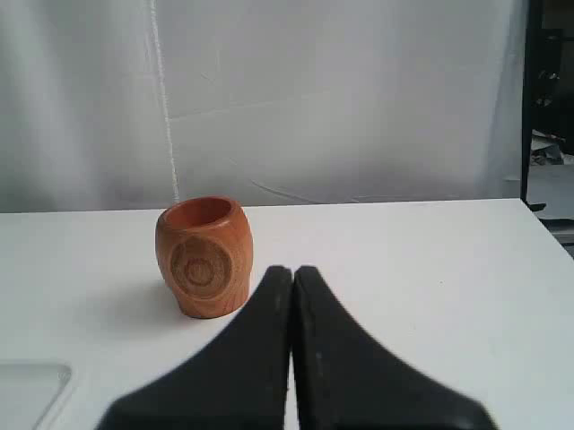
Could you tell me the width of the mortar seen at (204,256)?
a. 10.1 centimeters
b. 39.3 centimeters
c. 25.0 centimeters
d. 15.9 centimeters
a
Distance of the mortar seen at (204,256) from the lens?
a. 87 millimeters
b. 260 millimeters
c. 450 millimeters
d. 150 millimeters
c
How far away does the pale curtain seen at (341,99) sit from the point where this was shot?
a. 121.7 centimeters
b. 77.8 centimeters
b
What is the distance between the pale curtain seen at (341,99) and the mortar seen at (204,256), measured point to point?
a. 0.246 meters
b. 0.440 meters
b
